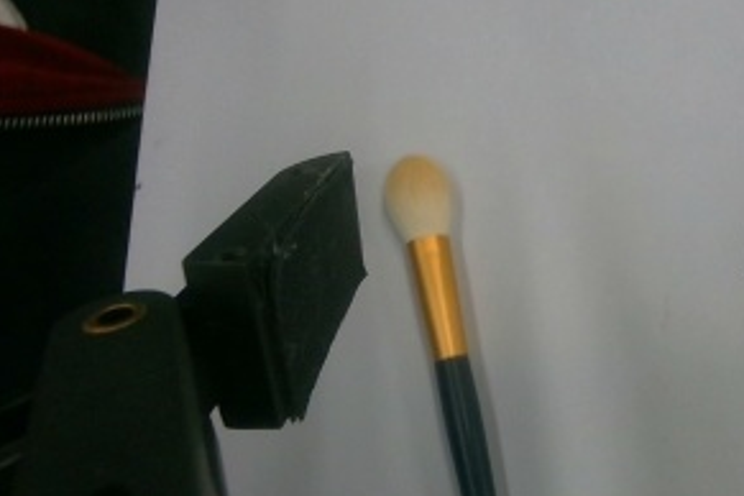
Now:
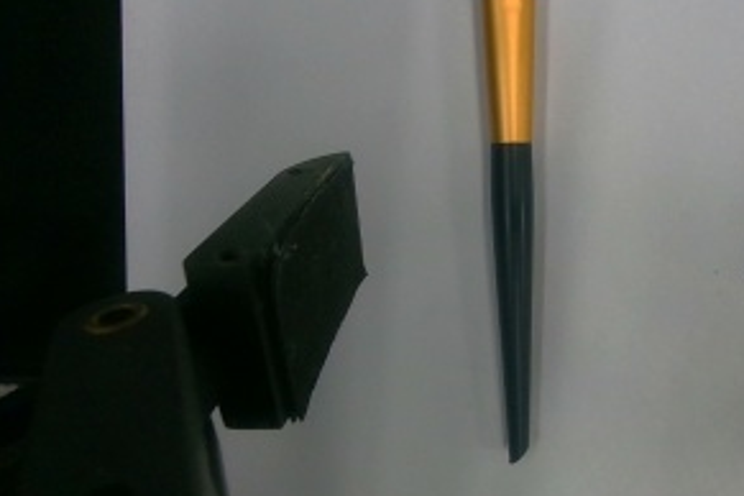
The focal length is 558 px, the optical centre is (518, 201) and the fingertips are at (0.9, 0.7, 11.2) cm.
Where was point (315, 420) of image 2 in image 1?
out of view
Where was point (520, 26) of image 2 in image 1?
[441, 266]
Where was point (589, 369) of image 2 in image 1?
out of view
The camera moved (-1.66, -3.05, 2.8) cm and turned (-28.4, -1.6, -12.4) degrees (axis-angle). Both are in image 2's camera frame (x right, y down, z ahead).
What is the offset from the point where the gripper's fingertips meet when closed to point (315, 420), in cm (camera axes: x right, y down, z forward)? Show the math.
Same point in image 1: out of view, so can't triangulate
Estimated depth ≈ 18.0 cm
Right of the camera = (x - centre x) * depth / focal length = (315 - 518) * 18.0 / 558 = -6.5 cm
Down from the camera = (y - centre y) * depth / focal length = (420 - 201) * 18.0 / 558 = 7.1 cm
From the fingertips = (right, down, depth) - fingertips = (-6.5, 7.1, 18.0) - (0.9, 0.7, 11.2) = (-7.4, 6.4, 6.8) cm
Between the fingers? no
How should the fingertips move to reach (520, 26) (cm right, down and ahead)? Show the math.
Same point in image 1: (441, 266)
Lens distortion: small
Corrected for the turn = (441, 266) rotated by (28.4, 1.6, 12.4) degrees = (471, -38)
Parallax in y = -38 - 26 = -64 px
Pixels from centre = -38 - 201 = -239 px
Depth = (focal length * move down - pixels from centre * move ahead) / parallax = (558 * (-3.05) - (-239) * 2.8) / (-64) = (-1701.9 - (-669.2)) / (-64) = -1032.7 / (-64) = 16.1 cm
Right of the camera = (x - centre x) * depth / focal length = (520 - 518) * 16.1 / 558 = 0.1 cm
Down from the camera = (y - centre y) * depth / focal length = (26 - 201) * 16.1 / 558 = -5.0 cm
From the fingertips = (right, down, depth) - fingertips = (0.1, -5.0, 16.1) - (0.9, 0.7, 11.2) = (-0.8, -5.7, 4.9) cm
Between the fingers? no
